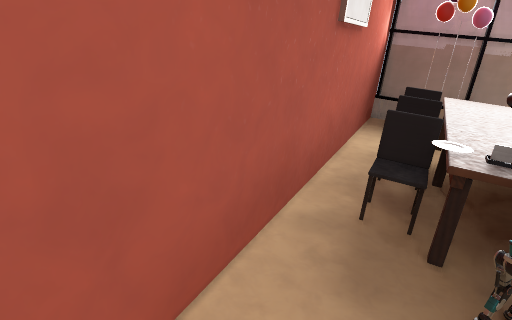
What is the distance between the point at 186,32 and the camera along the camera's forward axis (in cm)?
143.7

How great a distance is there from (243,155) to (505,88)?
6.224 m

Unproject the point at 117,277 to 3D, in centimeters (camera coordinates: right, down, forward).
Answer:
(-57.3, 48.6, 142.5)

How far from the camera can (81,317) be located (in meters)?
1.300

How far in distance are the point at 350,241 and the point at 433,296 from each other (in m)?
0.713

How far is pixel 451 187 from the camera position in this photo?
2433 mm

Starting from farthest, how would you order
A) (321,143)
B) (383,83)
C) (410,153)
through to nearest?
1. (383,83)
2. (321,143)
3. (410,153)

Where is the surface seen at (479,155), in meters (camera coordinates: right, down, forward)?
(1.703, -0.034, 2.625)

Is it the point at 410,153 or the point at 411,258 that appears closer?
the point at 411,258

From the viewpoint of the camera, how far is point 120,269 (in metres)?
1.430

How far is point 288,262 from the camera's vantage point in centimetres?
250.9

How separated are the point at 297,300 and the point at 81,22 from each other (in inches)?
74.49

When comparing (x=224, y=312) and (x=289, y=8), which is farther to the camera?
(x=289, y=8)

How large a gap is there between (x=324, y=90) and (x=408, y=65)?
4156mm

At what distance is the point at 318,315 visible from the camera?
6.776 ft

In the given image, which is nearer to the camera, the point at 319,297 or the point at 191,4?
the point at 191,4

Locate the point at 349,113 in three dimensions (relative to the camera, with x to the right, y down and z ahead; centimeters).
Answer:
(139.0, -69.1, 512.2)

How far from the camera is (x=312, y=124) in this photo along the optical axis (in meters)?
3.482

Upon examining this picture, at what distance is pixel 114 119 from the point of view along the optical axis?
1.210 meters

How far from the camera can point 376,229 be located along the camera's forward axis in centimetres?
305.9

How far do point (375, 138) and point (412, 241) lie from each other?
3.172m

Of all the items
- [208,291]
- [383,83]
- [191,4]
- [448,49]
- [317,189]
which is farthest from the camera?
[383,83]

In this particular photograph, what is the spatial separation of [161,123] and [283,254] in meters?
1.563
